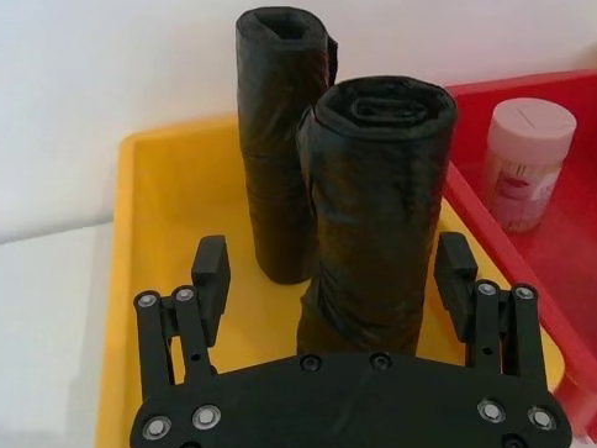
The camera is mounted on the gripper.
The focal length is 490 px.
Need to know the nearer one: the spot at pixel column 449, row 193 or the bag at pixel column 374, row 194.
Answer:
the bag at pixel column 374, row 194
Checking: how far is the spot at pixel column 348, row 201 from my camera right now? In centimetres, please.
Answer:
17.1 centimetres
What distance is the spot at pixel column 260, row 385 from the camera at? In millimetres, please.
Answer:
118 millimetres
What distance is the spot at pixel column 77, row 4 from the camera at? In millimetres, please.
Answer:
270 millimetres
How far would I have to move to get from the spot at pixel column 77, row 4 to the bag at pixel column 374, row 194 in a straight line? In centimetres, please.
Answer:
21.5 centimetres
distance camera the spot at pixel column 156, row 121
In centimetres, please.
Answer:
33.7 centimetres
